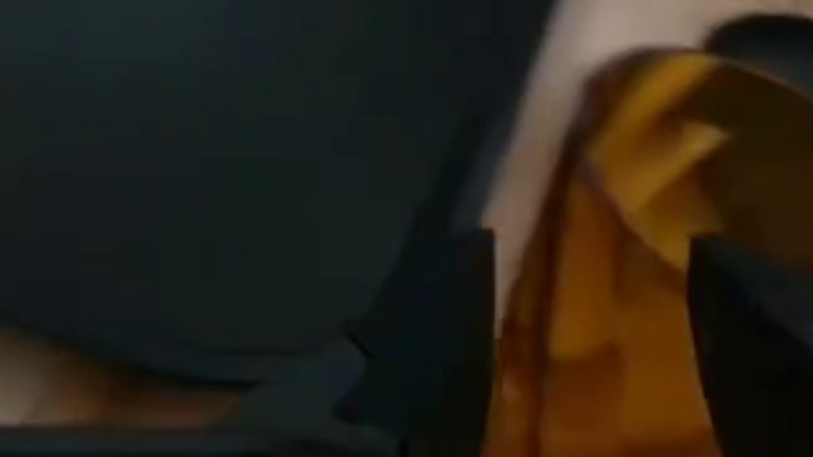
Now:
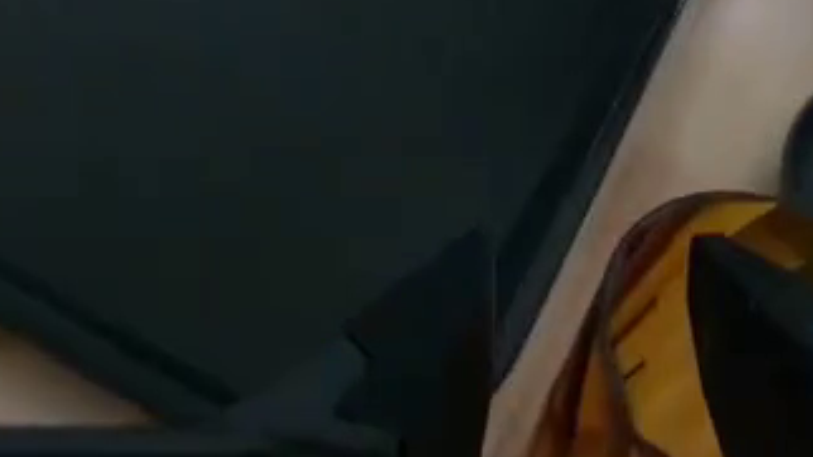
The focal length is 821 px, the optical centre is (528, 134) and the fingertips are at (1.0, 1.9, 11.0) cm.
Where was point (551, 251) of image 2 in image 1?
[468, 210]
